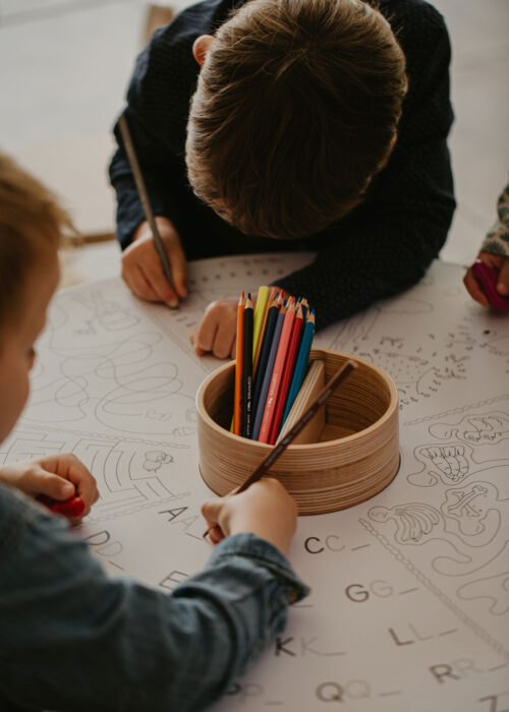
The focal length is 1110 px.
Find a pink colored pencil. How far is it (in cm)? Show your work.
Position in the image: (277, 373)
Edges: (262, 441), (292, 297)
Apparent size = √((292 - 262)² + (441 - 297)²) = 147 px
Actual size ≈ 13.0 cm
Distance = focal length · actual size / apparent size = 1110 · 13.0 / 147 = 98.2 cm
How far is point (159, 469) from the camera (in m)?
1.001
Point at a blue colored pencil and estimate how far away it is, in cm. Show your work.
Position in the image: (268, 374)
Edges: (253, 439), (285, 304)
Apparent size = √((285 - 253)² + (439 - 304)²) = 139 px
Actual size ≈ 12.2 cm
Distance = focal length · actual size / apparent size = 1110 · 12.2 / 139 = 97.4 cm
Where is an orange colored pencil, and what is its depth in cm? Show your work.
Position in the image: (239, 368)
Edges: (236, 434), (242, 290)
Apparent size = √((242 - 236)² + (434 - 290)²) = 144 px
Actual size ≈ 12.8 cm
Distance = focal length · actual size / apparent size = 1110 · 12.8 / 144 = 98.7 cm
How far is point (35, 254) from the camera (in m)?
0.786
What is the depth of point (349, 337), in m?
1.194
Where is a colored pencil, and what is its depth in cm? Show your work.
Position in the image: (295, 427)
Edges: (204, 537), (352, 362)
Apparent size = √((352 - 204)² + (537 - 362)²) = 229 px
Actual size ≈ 18.4 cm
Distance = focal length · actual size / apparent size = 1110 · 18.4 / 229 = 89.2 cm
